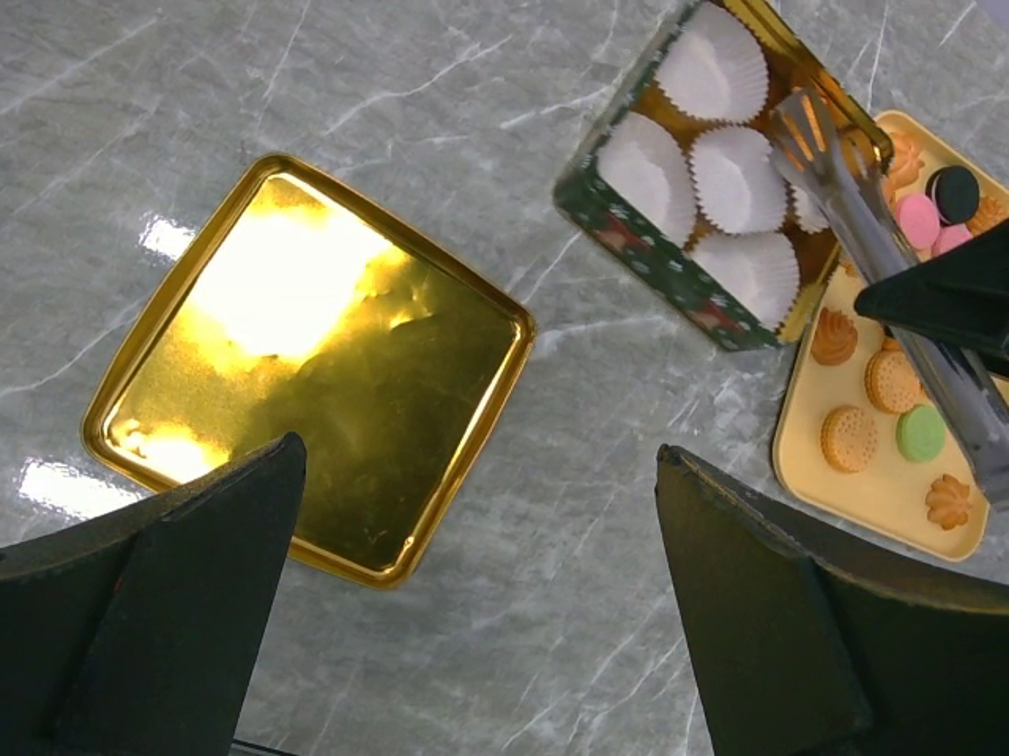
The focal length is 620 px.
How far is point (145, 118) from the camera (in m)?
0.302
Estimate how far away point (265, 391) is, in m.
0.317
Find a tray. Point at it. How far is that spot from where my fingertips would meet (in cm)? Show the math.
Where the fingertips would meet: pixel (477, 455), depth ≈ 14.9 cm
Tray: pixel (309, 315), depth ≈ 32.5 cm
Forward = object depth - fingertip depth = 32.5 - 14.9 = 17.6 cm
Right of the fingertips ≈ -9.5 cm
Down from the fingertips ≈ -5.3 cm
Total distance = √(forward² + right² + down²) = √(17.6² + (-9.5)² + (-5.3)²) = 20.7 cm
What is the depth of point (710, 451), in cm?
41.3
